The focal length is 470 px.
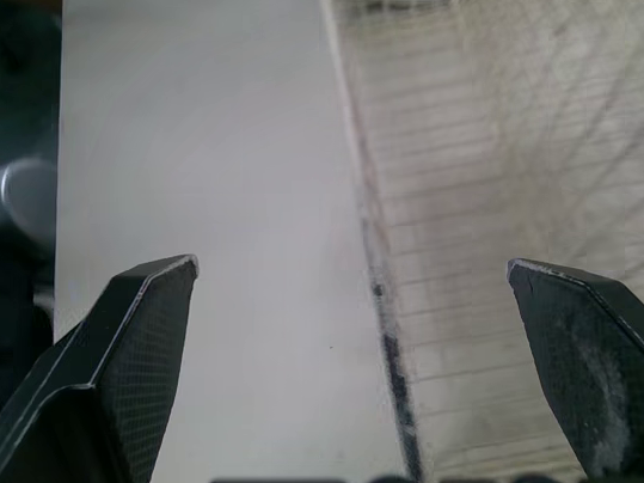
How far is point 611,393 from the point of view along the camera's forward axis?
0.068m

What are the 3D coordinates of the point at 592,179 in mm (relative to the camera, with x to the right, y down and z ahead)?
(116, -26, 200)

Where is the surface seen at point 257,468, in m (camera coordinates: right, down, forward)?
(-0.025, 0.090, 0.182)

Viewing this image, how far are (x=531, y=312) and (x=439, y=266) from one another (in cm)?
11.0

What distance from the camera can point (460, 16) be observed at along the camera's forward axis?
24.3 centimetres

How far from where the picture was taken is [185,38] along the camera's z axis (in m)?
0.269

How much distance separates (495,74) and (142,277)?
208 millimetres

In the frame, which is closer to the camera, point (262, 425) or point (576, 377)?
point (576, 377)

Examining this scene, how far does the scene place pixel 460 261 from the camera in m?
0.199

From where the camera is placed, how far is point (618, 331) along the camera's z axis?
0.067m

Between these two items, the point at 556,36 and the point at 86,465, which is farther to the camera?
the point at 556,36

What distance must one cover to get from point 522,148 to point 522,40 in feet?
0.201

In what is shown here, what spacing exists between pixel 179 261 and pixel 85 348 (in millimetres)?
30

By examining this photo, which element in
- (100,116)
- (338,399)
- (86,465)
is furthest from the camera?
(100,116)

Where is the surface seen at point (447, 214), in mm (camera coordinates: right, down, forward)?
(56, -12, 208)

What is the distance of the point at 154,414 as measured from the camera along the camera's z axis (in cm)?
7.4

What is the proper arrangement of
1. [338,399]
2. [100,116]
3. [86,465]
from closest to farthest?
[86,465], [338,399], [100,116]

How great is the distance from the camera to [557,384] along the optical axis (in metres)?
0.081

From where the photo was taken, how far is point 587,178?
0.201 metres

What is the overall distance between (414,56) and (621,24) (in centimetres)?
9.8

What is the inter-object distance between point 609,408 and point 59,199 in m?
0.260

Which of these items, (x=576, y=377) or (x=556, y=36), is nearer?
(x=576, y=377)

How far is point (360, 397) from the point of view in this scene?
0.185m
